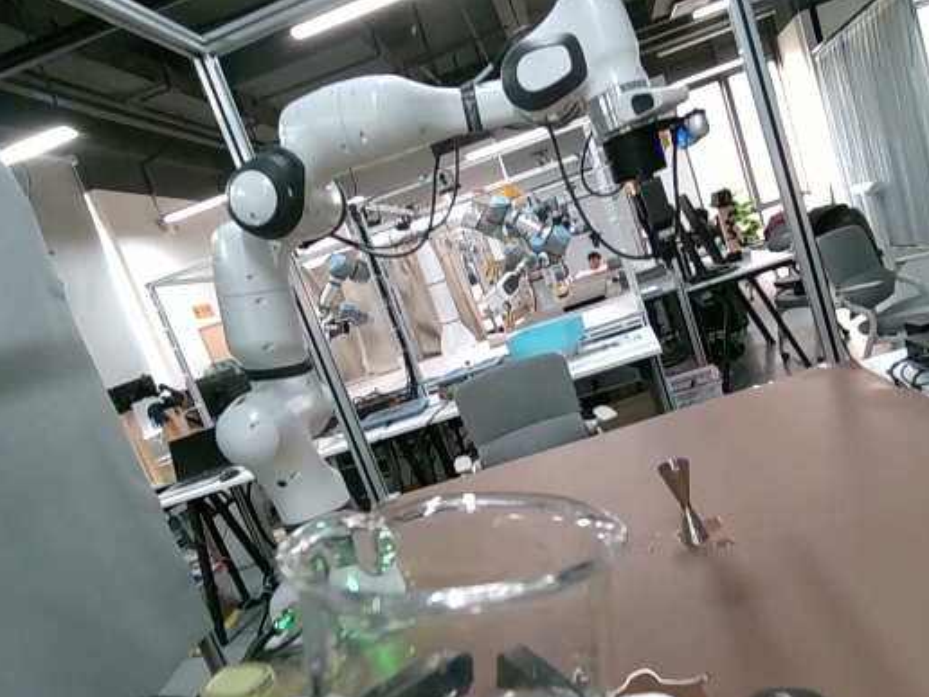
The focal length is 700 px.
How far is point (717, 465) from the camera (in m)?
1.252
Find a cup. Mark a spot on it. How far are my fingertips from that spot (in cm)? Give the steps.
Where the fingertips would meet: at (490, 654), depth ≈ 16.4 cm
Cup: at (454, 613), depth ≈ 9.1 cm
Ahead = object depth - fingertip depth = 9.1 - 16.4 = -7.3 cm
Right of the fingertips ≈ 0.0 cm
Down from the fingertips ≈ -3.2 cm
Total distance = √(ahead² + right² + down²) = √((-7.3)² + 0.0² + (-3.2)²) = 8.0 cm
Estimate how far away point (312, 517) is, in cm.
105.6
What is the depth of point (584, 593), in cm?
9.8
